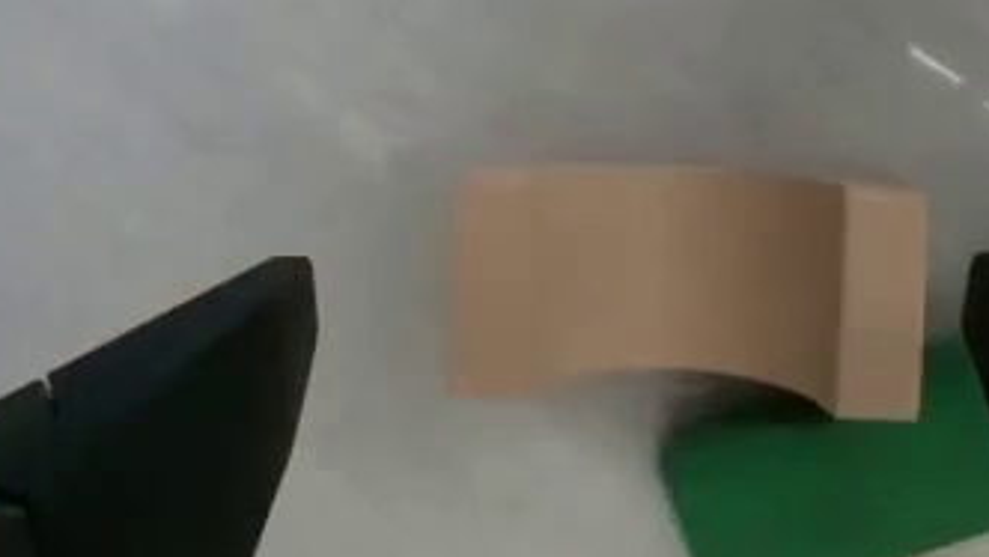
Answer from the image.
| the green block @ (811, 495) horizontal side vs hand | right |
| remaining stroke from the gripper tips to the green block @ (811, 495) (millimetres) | 16 |
